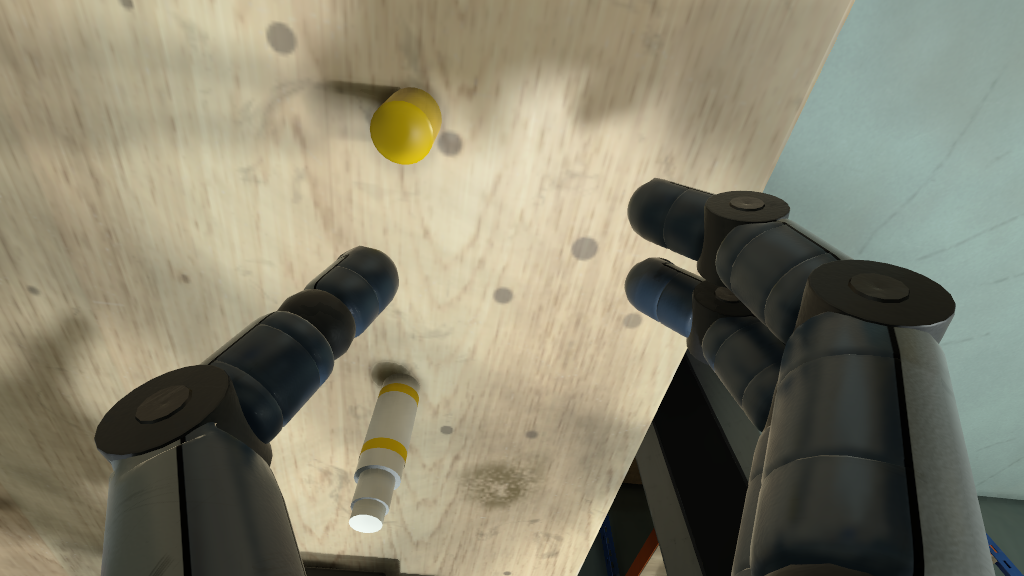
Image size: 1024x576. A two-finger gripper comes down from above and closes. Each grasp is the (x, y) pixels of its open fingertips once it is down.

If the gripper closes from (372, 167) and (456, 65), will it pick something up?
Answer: Yes

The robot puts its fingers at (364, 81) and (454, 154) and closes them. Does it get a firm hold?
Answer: Yes

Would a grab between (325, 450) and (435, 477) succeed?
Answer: Yes

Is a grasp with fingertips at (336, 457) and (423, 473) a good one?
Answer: Yes

